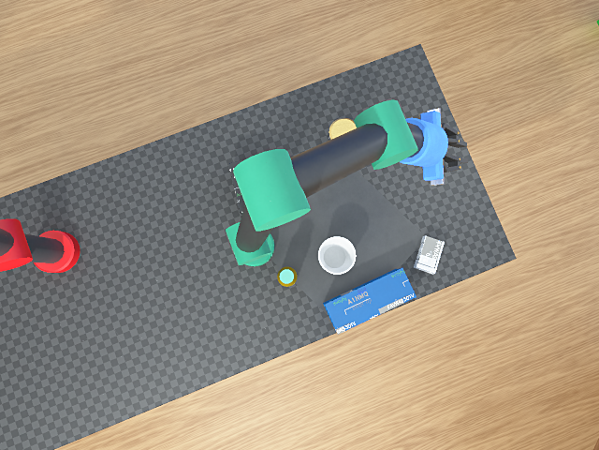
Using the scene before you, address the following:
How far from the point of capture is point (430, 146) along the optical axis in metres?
0.702

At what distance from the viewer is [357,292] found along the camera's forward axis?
99.4cm

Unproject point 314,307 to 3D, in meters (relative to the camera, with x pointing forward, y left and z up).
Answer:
(1.054, -0.037, -0.194)

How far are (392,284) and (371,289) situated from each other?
49 millimetres

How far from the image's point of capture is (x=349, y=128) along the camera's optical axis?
98.0 centimetres

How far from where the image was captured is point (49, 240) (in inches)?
38.99

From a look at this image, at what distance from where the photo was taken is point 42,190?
3.574 feet

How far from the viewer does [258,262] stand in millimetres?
1032

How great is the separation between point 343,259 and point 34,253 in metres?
0.653

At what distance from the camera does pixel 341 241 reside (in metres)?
1.018

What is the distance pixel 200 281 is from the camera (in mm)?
1062

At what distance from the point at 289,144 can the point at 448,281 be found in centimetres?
50.5

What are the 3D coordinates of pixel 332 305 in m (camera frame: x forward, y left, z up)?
(0.991, -0.074, -0.176)

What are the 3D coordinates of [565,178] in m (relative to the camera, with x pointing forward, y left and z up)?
(1.797, -1.086, 0.189)

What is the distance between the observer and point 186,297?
105.7cm

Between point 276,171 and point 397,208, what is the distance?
0.618 meters

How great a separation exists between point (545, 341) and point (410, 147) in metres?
1.457

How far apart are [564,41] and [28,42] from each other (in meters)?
2.224
